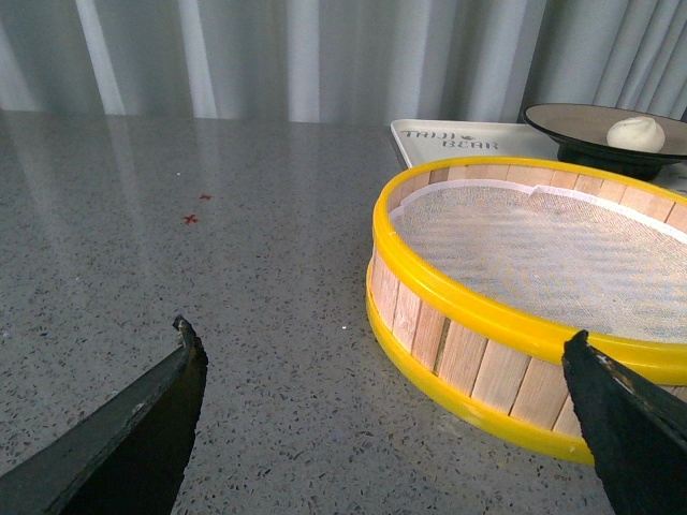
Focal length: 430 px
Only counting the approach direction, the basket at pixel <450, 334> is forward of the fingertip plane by 0.073 m.
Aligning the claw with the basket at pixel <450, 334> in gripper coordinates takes 0.039 m to the right and 0.053 m down.
